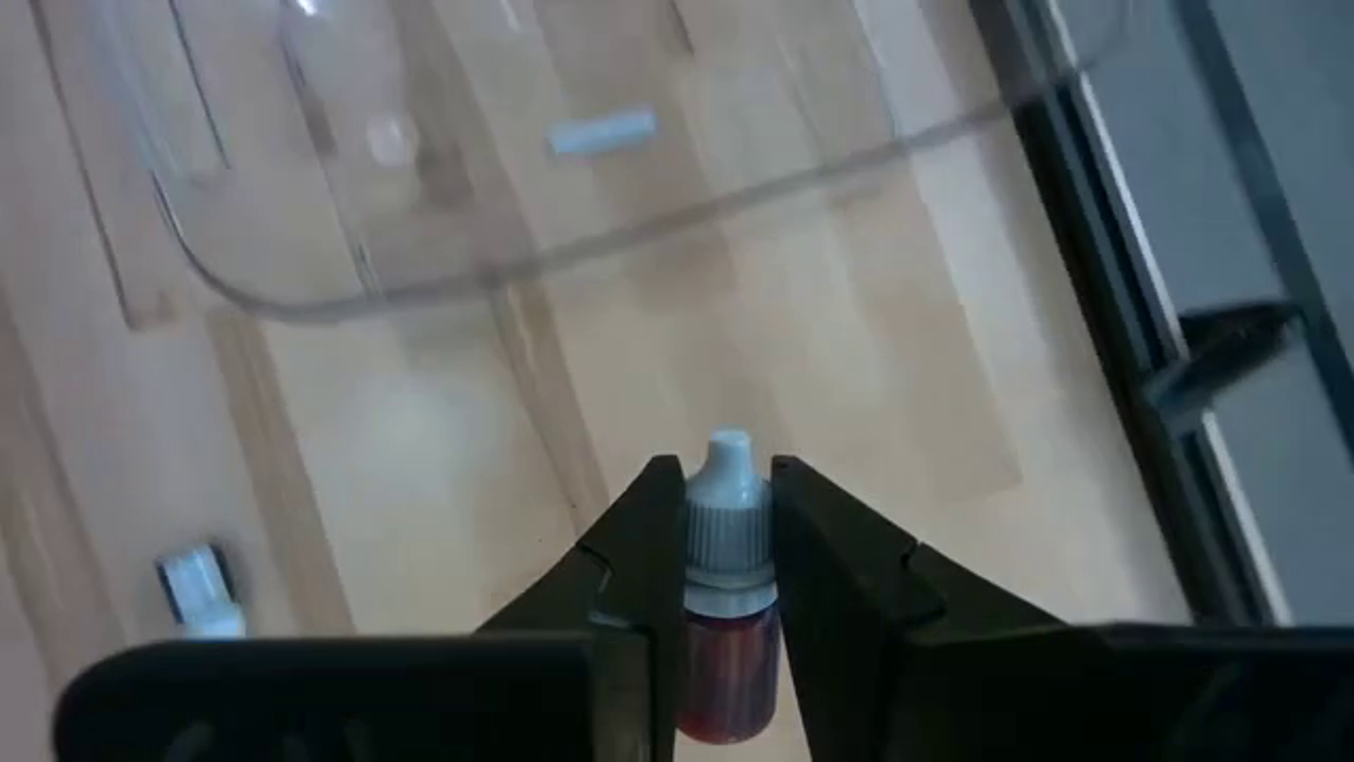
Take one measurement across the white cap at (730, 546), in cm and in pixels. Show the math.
True span ≈ 2.7 cm
Opposite edges: (730, 430), (730, 617)
Span in the image = 617 - 430 = 187 px
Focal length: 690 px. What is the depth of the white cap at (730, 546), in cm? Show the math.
Depth = focal length · true span / span in the image = 690 · 2.7 / 187 = 10.0 cm
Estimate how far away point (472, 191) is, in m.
0.264
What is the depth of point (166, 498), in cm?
24.2
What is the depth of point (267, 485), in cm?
24.7
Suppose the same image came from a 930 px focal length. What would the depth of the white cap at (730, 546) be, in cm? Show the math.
Depth = focal length · true span / span in the image = 930 · 2.7 / 187 = 13.4 cm
